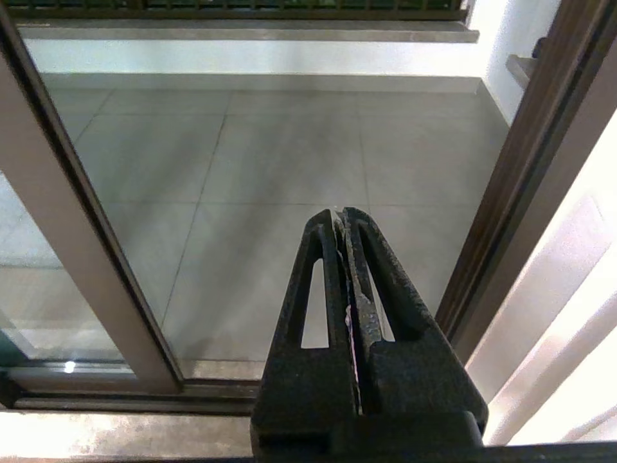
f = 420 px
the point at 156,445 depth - 105 centimeters
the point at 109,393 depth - 114 centimeters
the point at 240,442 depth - 104 centimeters
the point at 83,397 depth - 113 centimeters
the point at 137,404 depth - 112 centimeters
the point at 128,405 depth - 112 centimeters
